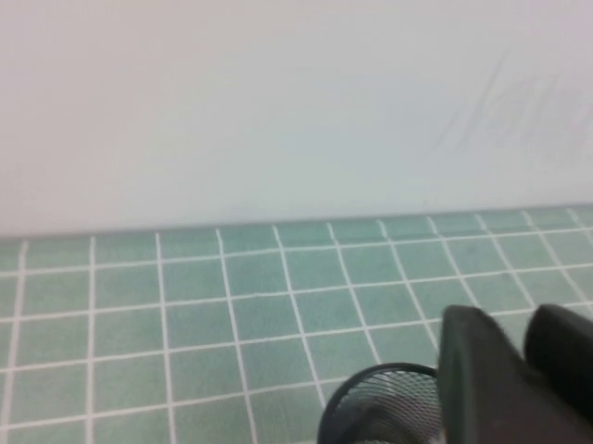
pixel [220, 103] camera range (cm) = 40
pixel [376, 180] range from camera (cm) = 49
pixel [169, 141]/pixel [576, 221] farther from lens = pixel [576, 221]
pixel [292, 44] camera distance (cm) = 38
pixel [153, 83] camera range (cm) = 38
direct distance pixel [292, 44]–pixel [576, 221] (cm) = 36
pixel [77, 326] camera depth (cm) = 40
